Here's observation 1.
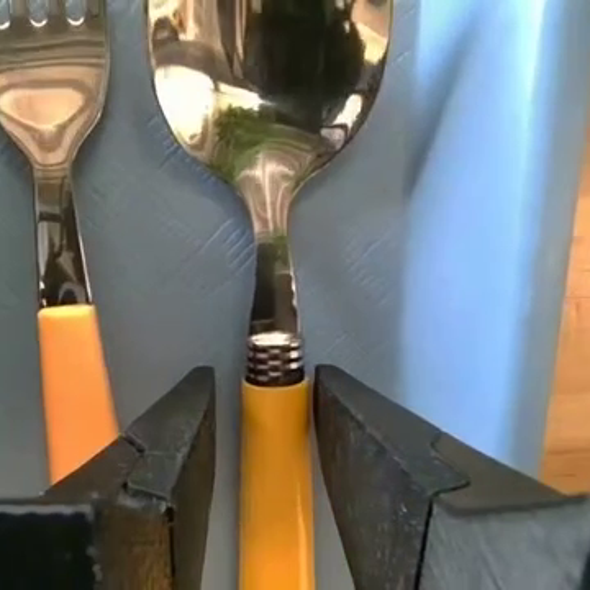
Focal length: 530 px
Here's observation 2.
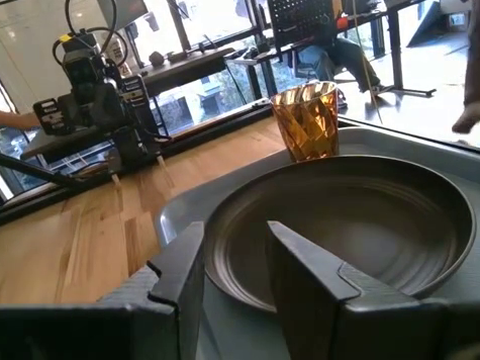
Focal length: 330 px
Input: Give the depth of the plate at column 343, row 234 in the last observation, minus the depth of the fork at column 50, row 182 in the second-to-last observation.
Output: 236 mm.
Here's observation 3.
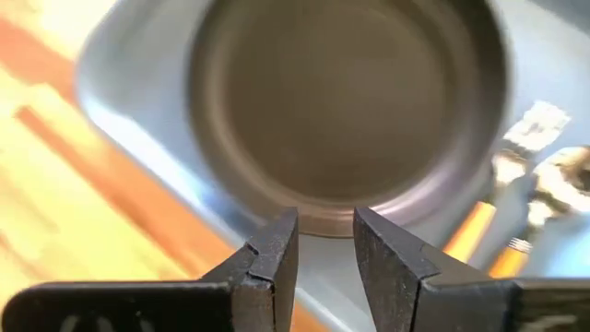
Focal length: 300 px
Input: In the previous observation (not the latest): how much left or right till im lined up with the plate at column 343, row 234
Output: Right 128 mm.
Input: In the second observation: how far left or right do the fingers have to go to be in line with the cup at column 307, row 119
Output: Right 129 mm.
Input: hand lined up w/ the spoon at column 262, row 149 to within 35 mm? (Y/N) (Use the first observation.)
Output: N.
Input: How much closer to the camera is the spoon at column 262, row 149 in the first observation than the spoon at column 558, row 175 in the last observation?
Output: 135 mm.
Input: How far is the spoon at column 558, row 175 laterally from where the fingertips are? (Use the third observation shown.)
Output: Right 194 mm.
